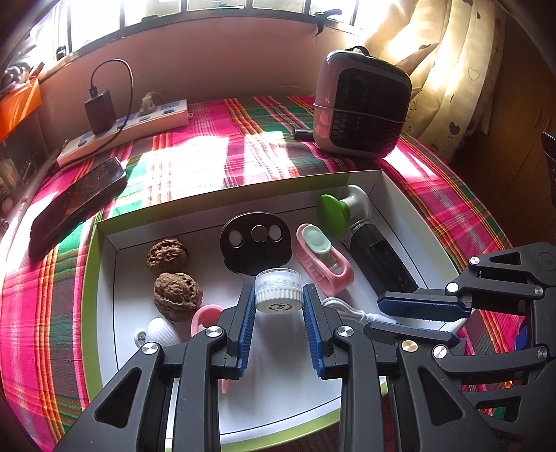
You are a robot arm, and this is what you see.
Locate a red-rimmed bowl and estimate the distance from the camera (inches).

Not visible

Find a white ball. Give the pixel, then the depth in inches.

column 162, row 332, 3.5 inches

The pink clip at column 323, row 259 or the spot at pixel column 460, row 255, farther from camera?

spot at pixel column 460, row 255

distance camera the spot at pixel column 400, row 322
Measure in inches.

4.9

